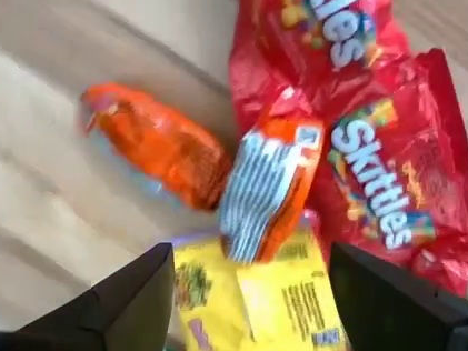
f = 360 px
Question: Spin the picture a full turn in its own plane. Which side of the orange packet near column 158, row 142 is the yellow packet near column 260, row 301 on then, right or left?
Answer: right

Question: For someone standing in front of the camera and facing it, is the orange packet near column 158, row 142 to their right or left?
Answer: right

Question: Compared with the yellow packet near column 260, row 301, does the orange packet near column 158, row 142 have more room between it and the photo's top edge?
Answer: no

